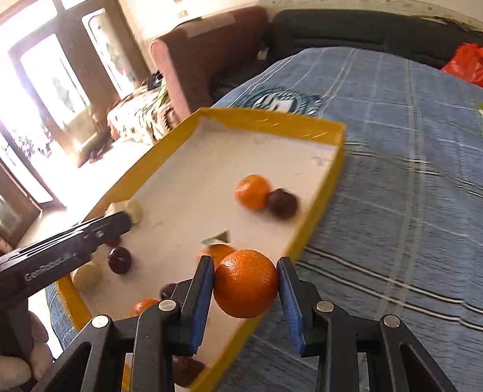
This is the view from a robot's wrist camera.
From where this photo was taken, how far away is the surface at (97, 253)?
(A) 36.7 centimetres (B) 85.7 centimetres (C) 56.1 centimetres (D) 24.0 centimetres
(D)

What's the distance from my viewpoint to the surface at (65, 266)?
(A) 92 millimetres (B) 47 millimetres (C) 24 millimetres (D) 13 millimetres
(A)

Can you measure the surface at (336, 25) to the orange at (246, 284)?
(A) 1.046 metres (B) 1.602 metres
(B)

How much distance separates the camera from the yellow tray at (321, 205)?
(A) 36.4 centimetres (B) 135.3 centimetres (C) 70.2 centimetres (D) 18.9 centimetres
(D)

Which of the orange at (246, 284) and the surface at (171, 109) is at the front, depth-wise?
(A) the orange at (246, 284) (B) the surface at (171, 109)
(A)

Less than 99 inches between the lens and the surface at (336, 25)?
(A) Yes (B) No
(A)

